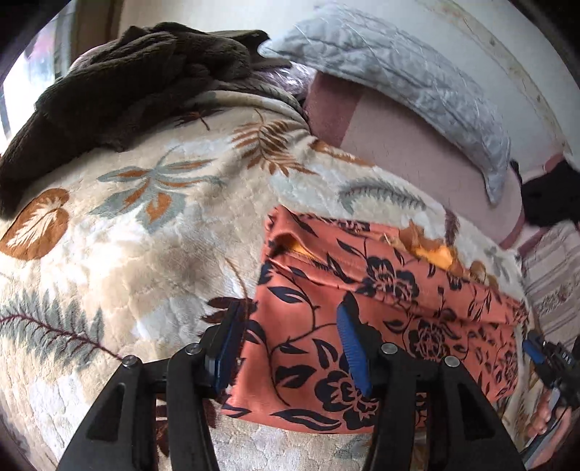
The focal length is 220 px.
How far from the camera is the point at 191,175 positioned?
0.239 meters

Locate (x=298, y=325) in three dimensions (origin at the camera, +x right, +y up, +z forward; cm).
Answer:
(0.7, -5.9, 16.6)

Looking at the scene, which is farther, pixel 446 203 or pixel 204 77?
pixel 446 203

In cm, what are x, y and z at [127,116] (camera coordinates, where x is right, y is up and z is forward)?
(-24.1, 19.9, 22.2)

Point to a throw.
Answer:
(119, 83)

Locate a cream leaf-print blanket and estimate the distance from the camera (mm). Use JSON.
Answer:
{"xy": [119, 232], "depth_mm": 170}

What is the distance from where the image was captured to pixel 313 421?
0.405ft

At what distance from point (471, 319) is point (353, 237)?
0.212m

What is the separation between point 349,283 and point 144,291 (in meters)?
0.171

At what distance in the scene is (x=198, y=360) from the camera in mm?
70

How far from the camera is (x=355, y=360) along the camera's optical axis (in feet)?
0.269

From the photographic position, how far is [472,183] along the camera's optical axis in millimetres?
400

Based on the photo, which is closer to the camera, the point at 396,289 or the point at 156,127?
the point at 396,289

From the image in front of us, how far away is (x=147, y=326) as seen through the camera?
136 millimetres

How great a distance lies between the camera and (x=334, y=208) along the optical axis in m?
0.290

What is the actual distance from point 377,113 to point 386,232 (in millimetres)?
278

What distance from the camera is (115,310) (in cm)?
13.2

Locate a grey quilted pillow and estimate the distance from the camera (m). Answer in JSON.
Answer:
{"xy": [406, 90], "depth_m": 0.279}

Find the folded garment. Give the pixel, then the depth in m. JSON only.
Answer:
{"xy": [380, 308], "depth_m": 0.188}

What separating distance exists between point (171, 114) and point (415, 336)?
18.29 inches

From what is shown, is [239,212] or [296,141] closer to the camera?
[239,212]
